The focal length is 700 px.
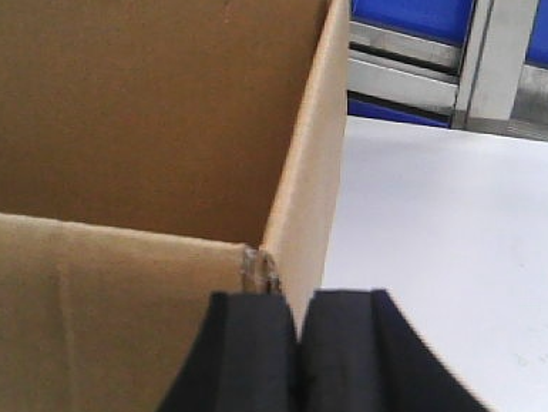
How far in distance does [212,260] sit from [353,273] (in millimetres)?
441

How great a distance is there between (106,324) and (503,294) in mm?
472

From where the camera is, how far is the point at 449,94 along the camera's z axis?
2.679 feet

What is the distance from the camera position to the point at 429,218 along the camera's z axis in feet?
2.16

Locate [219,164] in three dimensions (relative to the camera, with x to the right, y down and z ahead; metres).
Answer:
(-0.035, -0.027, 0.456)

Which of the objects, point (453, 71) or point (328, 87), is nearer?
point (328, 87)

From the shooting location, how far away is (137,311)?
16.5 centimetres

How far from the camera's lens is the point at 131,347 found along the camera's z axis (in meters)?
0.17

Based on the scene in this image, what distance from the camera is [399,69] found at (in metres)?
0.82

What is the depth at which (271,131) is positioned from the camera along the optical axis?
0.43 m

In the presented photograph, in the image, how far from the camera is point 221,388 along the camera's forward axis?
0.09 metres

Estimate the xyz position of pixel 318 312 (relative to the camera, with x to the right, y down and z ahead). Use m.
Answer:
(0.006, 0.015, 0.101)

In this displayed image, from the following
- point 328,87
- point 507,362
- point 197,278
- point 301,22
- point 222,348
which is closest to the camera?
point 222,348

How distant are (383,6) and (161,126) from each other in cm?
45.8

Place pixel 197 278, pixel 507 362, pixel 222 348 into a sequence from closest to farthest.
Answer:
pixel 222 348, pixel 197 278, pixel 507 362

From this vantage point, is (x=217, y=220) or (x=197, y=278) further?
(x=217, y=220)

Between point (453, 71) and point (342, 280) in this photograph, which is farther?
point (453, 71)

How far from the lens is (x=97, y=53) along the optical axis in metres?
0.44

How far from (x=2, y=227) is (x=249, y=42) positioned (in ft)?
0.91

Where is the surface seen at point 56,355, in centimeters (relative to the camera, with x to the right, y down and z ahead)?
(-5.2, 3.6, 17.5)

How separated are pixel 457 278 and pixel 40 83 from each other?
36.3cm

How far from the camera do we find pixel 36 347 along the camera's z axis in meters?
0.17
